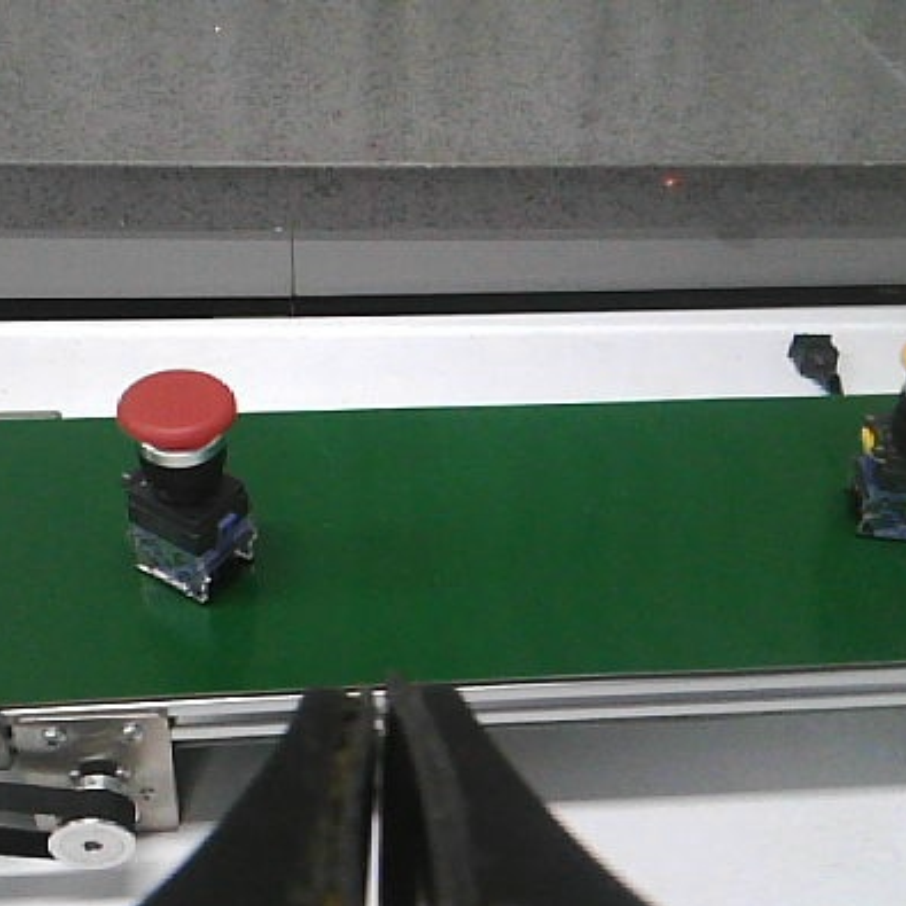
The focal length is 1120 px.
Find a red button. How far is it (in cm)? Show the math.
Position in the image: (173, 411)
Endpoints: (118, 410), (235, 410)
Apparent size = 235 - 118 = 117 px
True size ≈ 3.7 cm
Depth = focal length * true size / apparent size = 1120 * 3.7 / 117 = 35.4 cm
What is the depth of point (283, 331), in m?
0.65
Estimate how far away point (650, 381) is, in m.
0.62
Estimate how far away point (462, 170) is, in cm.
60.0
